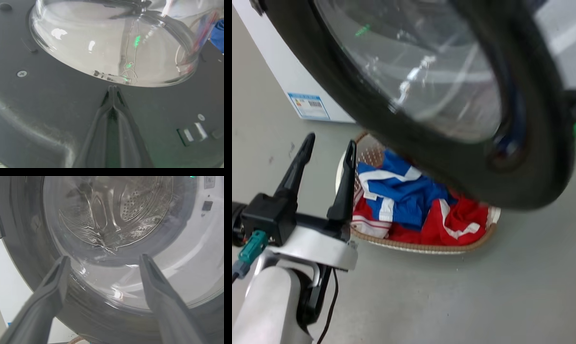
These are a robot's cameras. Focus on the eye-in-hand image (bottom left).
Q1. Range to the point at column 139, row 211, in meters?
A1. The depth is 0.411m.

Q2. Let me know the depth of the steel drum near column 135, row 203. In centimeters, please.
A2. 40.1cm, roughly.

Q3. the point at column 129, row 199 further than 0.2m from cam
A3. Yes

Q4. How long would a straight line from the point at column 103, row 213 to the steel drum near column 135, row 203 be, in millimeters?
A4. Around 77mm.

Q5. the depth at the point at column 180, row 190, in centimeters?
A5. Its depth is about 38.0cm.

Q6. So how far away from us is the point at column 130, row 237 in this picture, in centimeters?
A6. That's 43.8cm.

